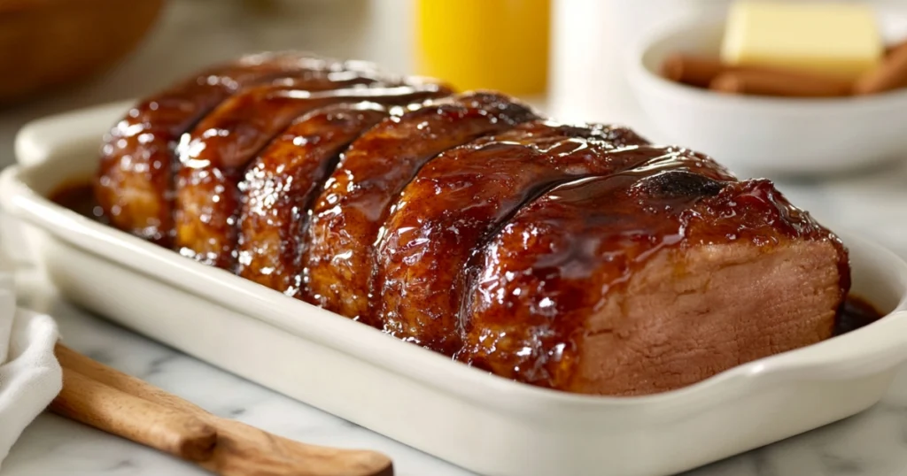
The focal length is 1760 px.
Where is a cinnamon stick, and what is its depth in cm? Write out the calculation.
Location: (779, 84)
Endpoints: (711, 82), (848, 88)
Apparent size = sqrt((848 - 711)^2 + (88 - 82)^2) = 137 px
Real size ≈ 6.0 cm
Depth = focal length * real size / apparent size = 1760 * 6.0 / 137 = 77.1 cm
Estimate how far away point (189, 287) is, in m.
0.547
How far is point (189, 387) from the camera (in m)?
0.557
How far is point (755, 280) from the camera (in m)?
0.510
